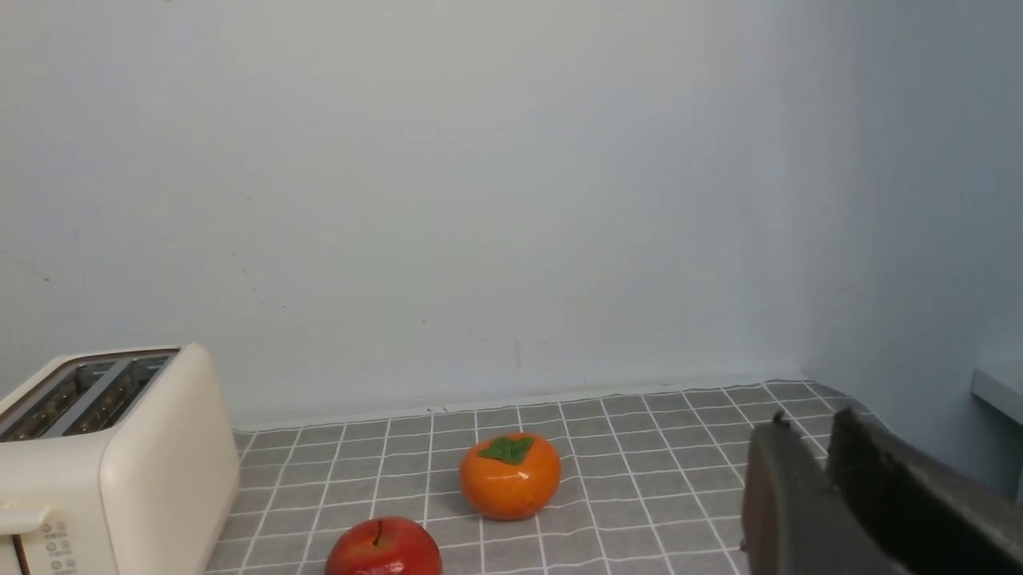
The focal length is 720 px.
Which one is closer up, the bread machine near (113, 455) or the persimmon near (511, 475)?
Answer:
bread machine
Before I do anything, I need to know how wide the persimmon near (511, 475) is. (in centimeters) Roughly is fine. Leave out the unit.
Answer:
8
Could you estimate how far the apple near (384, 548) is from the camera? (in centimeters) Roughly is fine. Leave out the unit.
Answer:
49
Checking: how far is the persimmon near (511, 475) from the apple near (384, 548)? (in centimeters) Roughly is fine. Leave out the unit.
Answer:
13
